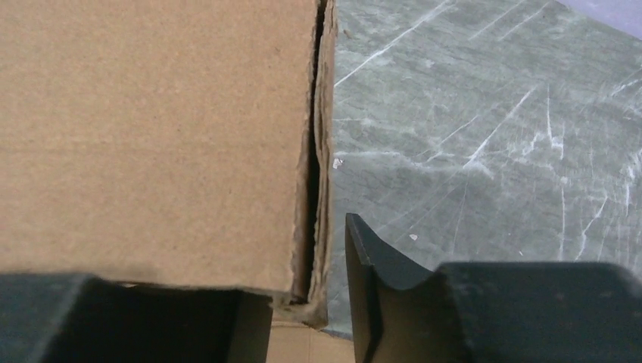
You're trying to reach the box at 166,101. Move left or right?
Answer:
Left.
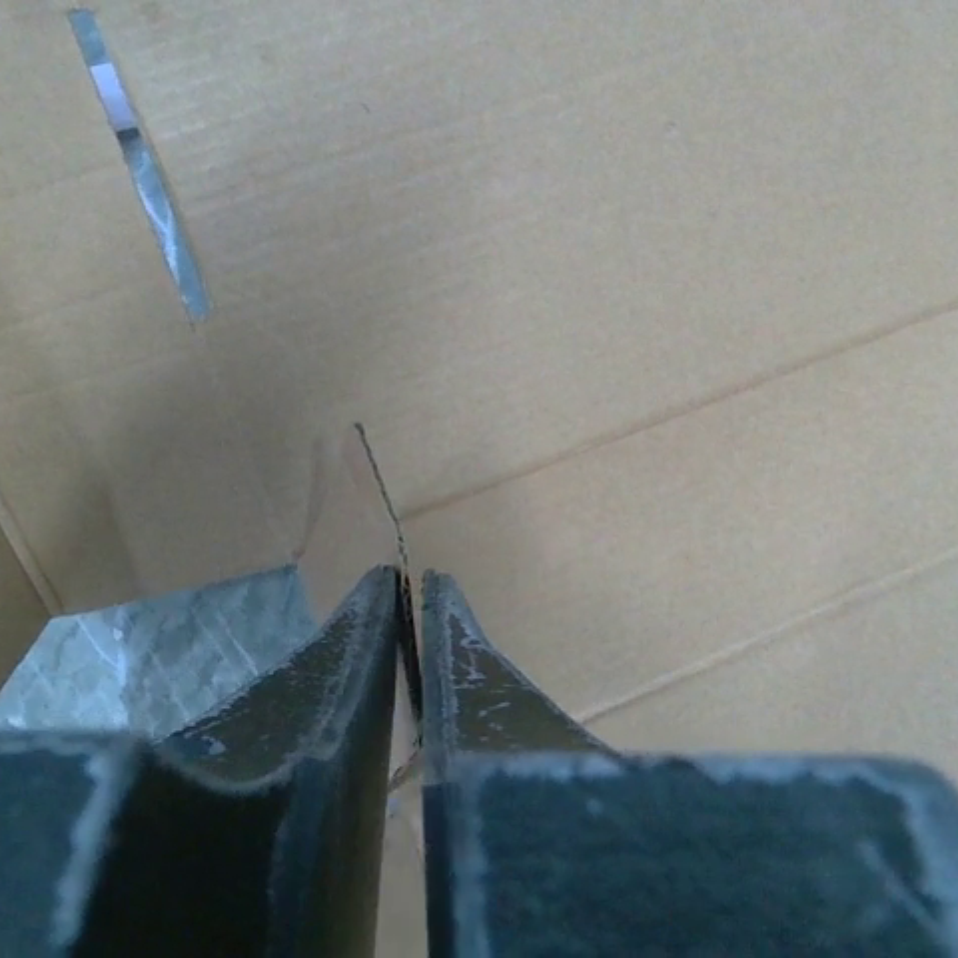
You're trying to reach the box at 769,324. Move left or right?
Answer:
Right.
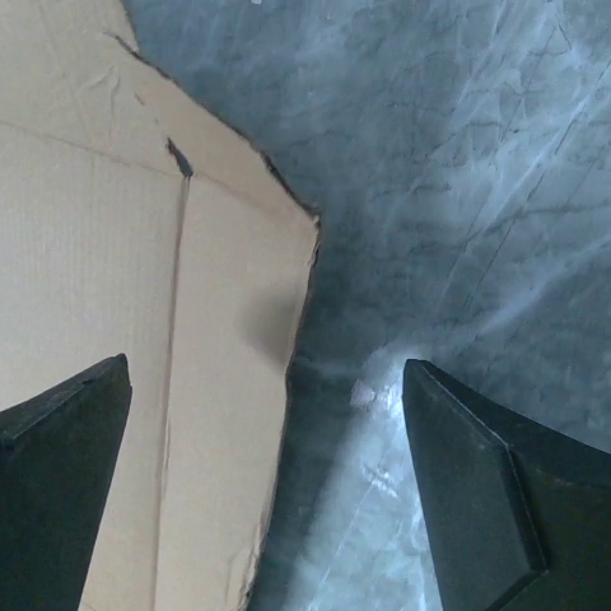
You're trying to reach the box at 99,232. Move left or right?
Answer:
Left.
